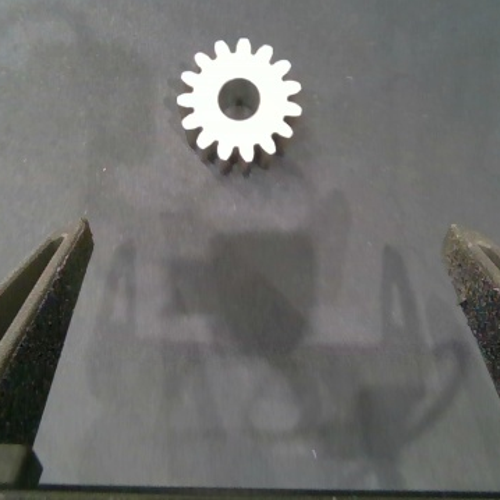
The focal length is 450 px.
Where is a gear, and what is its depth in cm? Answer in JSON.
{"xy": [240, 105], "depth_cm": 17.4}
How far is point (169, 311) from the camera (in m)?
0.178
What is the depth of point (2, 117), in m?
0.176
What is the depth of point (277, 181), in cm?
18.0
